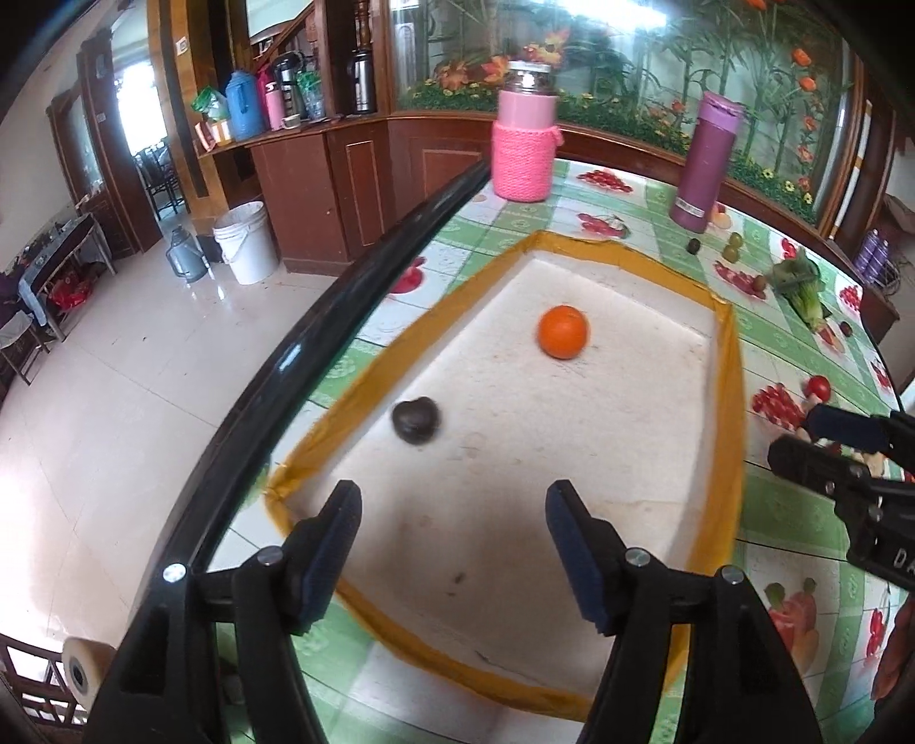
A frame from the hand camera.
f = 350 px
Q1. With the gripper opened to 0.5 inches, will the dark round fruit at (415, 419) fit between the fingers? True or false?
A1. false

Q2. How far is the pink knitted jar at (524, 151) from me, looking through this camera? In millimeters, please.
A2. 330 millimeters

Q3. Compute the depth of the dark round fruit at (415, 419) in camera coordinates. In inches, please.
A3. 7.1 inches

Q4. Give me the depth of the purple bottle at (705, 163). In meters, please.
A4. 0.301 meters

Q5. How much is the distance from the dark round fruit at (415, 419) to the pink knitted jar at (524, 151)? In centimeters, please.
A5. 34.5 centimeters

